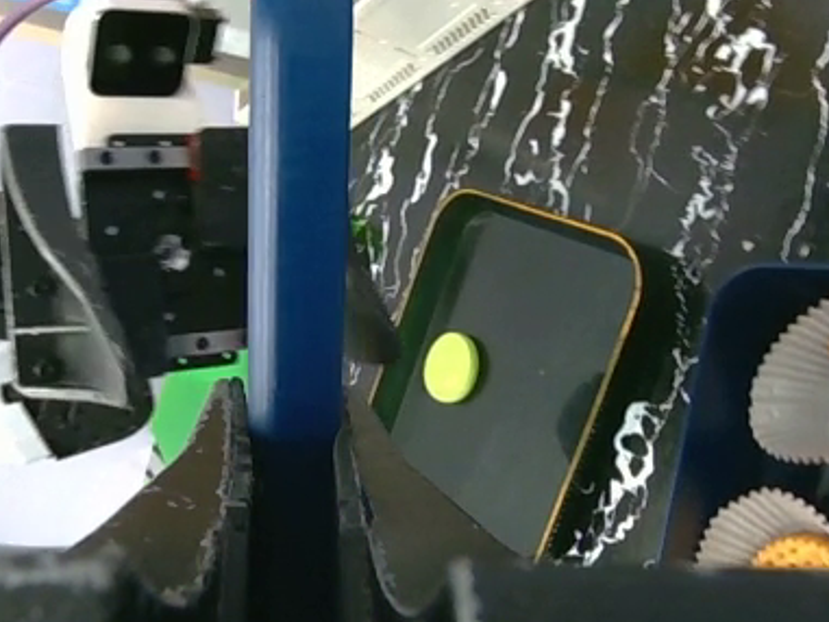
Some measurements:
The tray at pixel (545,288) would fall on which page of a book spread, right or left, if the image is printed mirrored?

Left

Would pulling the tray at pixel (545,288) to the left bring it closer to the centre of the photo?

Yes

